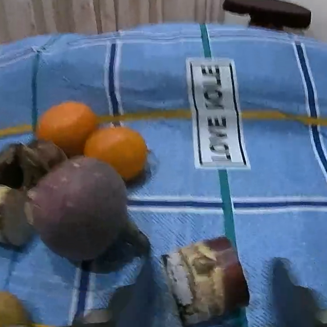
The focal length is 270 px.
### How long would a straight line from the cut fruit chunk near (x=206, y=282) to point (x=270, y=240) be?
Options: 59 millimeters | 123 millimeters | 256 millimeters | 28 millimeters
59 millimeters

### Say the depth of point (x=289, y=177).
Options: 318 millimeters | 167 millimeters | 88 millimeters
167 millimeters

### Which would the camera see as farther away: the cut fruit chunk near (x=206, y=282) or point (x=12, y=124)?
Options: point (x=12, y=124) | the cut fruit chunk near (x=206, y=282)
point (x=12, y=124)

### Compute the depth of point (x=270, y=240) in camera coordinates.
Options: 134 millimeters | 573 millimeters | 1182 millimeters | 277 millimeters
134 millimeters

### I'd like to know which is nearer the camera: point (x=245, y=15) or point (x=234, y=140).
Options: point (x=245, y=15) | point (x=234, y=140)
point (x=234, y=140)

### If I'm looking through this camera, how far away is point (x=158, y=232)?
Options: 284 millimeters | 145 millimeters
145 millimeters

